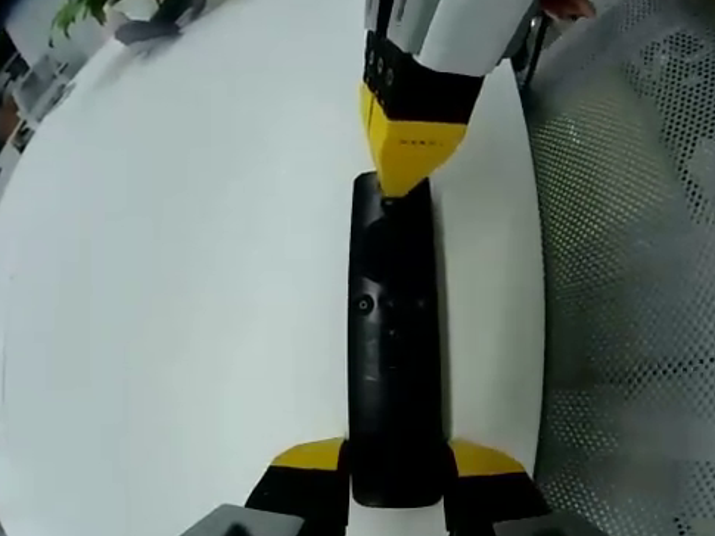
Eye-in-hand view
Q1. Tell me if the white desk at pixel [180, 276] is beyond 10 cm from the camera.
A1. Yes

Q2. Tell me if the remote at pixel [394, 349] is nearer to the camera than 6 cm.
A2. No

Q3. Is it the point at [263, 254] or the point at [653, 268] that's closer to the camera?
A3. The point at [653, 268]

Q4. Estimate the camera's range to the point at [596, 354]. No need to be exact.
A4. 10 cm

Q5. Pick the nearer of the point at [186, 323] and the point at [254, 92].
A5. The point at [186, 323]

Q6. what's the gap in depth from the point at [653, 286] to the point at [311, 271]
No need to be exact.
A6. 7 cm

